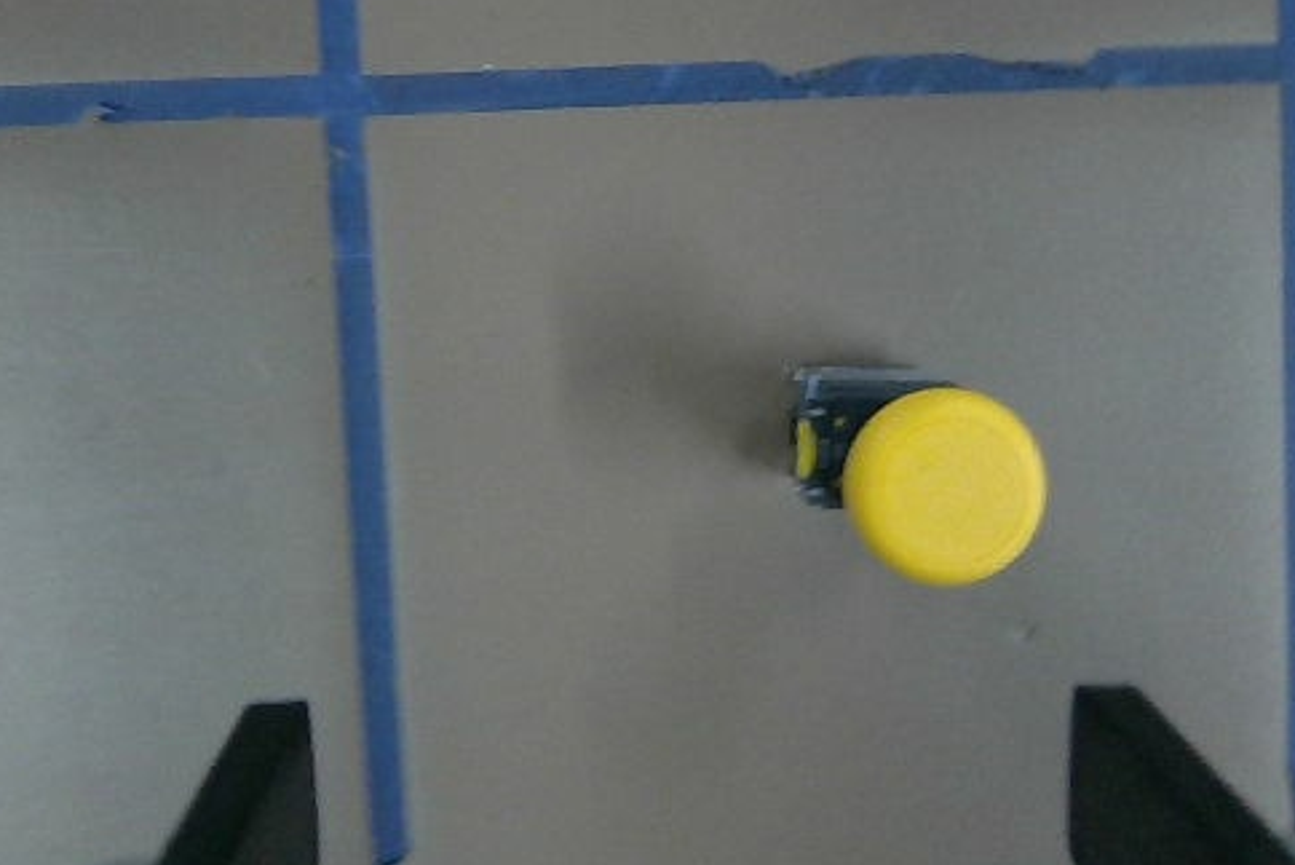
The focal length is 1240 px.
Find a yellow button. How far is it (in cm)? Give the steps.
Location: (945, 467)
Opposite edges: (877, 416), (1017, 556)
Span in pixels = √((1017 − 877)² + (556 − 416)²) = 198 px
Actual span ≈ 3.8 cm
Distance from the camera = focal length × actual span / span in pixels = 1240 × 3.8 / 198 = 23.8 cm
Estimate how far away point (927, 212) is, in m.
0.31
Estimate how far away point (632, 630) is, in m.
0.31
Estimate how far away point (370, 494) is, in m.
0.31
